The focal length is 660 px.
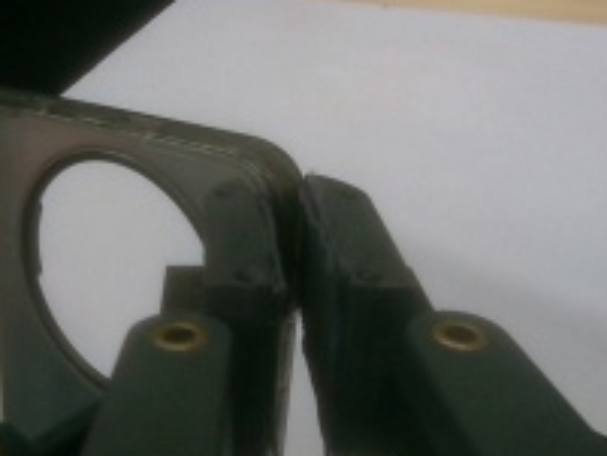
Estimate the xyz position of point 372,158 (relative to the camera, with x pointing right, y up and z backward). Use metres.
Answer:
(0.034, 0.035, -0.336)

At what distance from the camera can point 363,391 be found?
0.081 meters

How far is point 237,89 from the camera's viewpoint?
0.414m

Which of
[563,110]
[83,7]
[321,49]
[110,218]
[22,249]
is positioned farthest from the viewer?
[83,7]

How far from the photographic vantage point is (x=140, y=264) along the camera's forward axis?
1.065 feet

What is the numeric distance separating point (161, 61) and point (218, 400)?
0.439 metres

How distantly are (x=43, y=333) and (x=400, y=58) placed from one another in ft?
0.928

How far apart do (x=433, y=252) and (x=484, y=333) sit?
0.214m

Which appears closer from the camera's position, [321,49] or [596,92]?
[596,92]

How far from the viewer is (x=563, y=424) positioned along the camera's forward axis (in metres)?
0.062

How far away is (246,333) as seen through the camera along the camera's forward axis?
80mm

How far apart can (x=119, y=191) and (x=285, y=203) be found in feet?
0.921

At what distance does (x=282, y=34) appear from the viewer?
447mm

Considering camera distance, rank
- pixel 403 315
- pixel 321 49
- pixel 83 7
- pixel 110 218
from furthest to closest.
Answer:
pixel 83 7 → pixel 321 49 → pixel 110 218 → pixel 403 315

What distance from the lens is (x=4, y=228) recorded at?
159 mm

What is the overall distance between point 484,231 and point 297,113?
14.0cm

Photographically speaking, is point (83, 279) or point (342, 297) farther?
point (83, 279)

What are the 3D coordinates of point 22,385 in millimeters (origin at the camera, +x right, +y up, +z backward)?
(-78, -44, -176)

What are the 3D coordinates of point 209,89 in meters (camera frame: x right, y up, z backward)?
(-0.062, 0.091, -0.423)

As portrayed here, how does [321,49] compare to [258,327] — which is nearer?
[258,327]

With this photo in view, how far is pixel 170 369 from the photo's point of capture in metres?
0.065

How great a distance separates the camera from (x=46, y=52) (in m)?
1.082

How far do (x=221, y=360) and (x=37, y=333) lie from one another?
12.1 cm
